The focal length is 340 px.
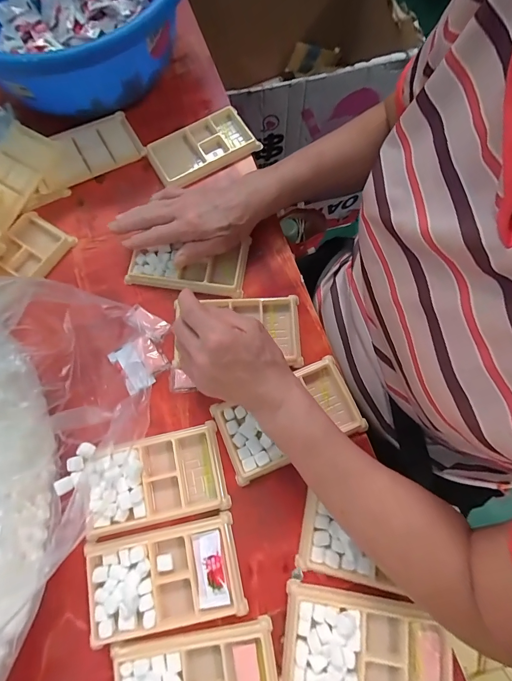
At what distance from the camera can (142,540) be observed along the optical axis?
322mm

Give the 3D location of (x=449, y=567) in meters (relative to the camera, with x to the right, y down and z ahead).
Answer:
(0.127, 0.149, 0.246)

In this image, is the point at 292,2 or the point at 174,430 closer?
the point at 174,430

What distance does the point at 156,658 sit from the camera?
30.5cm

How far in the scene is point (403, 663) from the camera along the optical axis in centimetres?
30.3

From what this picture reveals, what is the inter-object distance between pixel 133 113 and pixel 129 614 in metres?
0.56

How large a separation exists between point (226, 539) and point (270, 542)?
0.04 metres

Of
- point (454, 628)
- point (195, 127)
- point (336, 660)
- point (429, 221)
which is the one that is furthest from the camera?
point (195, 127)

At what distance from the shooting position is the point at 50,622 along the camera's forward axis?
0.31 m

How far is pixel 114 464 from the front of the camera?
1.098 ft

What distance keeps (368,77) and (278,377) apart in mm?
660

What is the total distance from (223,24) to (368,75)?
0.36 m

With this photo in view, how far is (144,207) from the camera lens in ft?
1.20

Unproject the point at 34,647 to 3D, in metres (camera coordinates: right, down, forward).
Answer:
(-0.197, 0.268, 0.309)

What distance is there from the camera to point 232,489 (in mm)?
343

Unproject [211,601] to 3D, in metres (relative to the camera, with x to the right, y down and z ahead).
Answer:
(-0.041, 0.225, 0.313)

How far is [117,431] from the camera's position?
33.9 cm

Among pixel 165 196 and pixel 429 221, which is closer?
pixel 429 221

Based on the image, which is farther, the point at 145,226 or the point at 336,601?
the point at 145,226

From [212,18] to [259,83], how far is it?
0.859ft

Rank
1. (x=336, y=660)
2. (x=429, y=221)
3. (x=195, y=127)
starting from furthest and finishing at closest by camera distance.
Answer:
(x=195, y=127) > (x=336, y=660) > (x=429, y=221)

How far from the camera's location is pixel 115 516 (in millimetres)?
325

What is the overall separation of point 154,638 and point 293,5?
4.024 ft
